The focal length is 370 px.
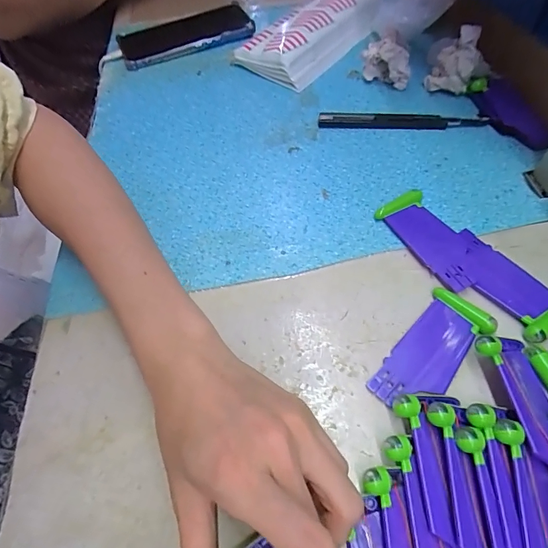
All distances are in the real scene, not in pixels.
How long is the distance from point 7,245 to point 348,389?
64.6 cm

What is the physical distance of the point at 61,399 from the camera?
0.249m

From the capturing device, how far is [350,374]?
0.796 ft

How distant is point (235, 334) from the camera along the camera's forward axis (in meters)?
0.262

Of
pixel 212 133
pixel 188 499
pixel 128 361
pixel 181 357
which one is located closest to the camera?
pixel 188 499

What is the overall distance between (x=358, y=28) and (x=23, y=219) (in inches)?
22.63

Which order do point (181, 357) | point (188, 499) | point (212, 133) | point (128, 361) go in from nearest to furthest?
point (188, 499)
point (181, 357)
point (128, 361)
point (212, 133)

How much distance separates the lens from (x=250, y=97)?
1.322ft

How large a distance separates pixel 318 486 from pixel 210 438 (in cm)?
5.6

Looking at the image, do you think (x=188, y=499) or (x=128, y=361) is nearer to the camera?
(x=188, y=499)

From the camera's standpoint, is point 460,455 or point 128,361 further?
point 128,361

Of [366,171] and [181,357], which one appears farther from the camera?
[366,171]

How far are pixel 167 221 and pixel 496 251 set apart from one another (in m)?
0.263

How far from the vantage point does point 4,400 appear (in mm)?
373

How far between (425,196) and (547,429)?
0.608 feet

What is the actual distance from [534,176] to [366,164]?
5.66 inches

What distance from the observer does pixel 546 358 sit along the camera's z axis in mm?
227

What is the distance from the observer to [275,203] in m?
0.320

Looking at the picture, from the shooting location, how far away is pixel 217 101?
15.73 inches

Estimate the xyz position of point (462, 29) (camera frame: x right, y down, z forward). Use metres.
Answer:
(0.175, -0.226, 0.330)

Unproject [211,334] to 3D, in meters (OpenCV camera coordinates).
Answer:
(-0.038, 0.037, 0.233)

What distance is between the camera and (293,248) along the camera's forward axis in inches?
11.63

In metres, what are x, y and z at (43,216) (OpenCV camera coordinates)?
(-0.164, -0.041, 0.268)
